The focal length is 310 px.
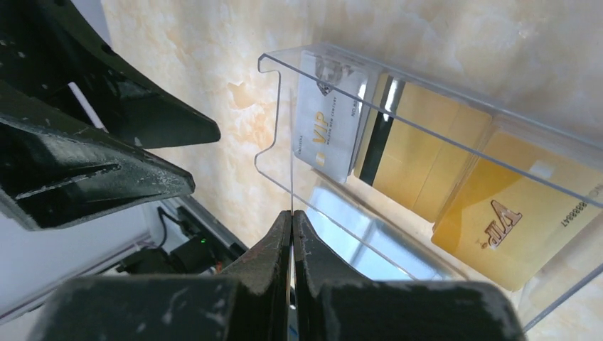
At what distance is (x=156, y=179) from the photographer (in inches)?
6.05

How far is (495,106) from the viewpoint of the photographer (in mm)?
173

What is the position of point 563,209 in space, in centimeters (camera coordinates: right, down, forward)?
(12.5, 1.7, 14.5)

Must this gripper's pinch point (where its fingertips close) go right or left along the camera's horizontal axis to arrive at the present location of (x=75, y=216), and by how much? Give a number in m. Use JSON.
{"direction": "left", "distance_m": 0.115}

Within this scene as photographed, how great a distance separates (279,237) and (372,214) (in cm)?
18.1

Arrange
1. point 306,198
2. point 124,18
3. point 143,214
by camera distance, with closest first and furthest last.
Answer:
point 306,198
point 124,18
point 143,214

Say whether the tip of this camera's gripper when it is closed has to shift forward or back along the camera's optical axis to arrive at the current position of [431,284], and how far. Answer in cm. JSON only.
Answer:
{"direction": "back", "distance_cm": 11.6}

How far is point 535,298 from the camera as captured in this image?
0.203 metres

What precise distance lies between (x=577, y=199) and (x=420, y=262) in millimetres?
133

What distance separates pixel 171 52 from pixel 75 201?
28.3 cm

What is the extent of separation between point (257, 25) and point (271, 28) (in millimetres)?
19

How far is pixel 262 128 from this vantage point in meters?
0.324

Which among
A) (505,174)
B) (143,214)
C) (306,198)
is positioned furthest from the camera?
(143,214)

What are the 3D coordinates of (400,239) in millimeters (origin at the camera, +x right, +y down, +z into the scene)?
(84, 56, 261)

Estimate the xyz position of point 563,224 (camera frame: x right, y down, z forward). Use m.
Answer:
(0.127, 0.025, 0.148)

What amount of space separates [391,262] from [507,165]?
152 mm

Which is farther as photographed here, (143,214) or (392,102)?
(143,214)

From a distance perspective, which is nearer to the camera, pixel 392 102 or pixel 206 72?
pixel 392 102

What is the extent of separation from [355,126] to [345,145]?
1.9cm

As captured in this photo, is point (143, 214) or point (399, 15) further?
point (143, 214)

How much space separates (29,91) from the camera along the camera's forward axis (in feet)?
0.516

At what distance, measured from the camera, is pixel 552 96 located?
15.4 centimetres

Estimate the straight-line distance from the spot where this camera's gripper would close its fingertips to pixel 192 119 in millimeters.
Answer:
93

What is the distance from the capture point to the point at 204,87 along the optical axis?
36.7 cm

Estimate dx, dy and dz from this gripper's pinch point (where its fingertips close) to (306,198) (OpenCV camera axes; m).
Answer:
(0.009, 0.007, 0.174)

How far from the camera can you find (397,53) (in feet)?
0.650

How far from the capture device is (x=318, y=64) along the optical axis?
0.686 ft
